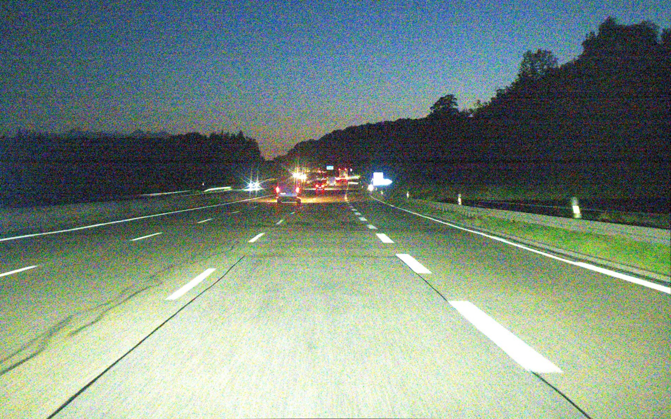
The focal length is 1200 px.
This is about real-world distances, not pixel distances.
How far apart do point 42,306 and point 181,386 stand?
22.3 feet

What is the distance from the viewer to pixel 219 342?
1215 centimetres

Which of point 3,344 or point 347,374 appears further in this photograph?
point 3,344

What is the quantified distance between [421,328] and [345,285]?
5774 millimetres

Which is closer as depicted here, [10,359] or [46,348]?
[10,359]

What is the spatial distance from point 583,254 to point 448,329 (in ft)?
51.0

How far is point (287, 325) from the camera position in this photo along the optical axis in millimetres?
13631

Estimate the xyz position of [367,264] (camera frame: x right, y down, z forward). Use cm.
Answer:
(71, 121, 2453)

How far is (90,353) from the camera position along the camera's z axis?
442 inches

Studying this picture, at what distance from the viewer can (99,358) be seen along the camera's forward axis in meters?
11.0

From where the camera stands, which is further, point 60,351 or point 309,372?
point 60,351

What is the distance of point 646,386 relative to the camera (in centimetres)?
960

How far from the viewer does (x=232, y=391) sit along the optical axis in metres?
9.16

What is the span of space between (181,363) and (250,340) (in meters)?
1.69

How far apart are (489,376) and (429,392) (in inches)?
33.9

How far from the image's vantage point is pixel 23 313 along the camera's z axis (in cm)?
1485

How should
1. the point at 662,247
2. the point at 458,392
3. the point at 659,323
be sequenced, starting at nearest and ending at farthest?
the point at 458,392, the point at 659,323, the point at 662,247

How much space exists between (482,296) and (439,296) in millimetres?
631

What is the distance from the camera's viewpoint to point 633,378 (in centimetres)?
1004

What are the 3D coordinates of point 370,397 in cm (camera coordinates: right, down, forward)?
(27, 142, 891)

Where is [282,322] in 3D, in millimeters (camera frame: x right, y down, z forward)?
(-596, 1355, 13943)

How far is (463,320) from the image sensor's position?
14379 mm

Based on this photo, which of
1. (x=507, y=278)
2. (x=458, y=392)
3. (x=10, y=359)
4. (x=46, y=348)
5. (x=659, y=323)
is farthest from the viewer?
(x=507, y=278)
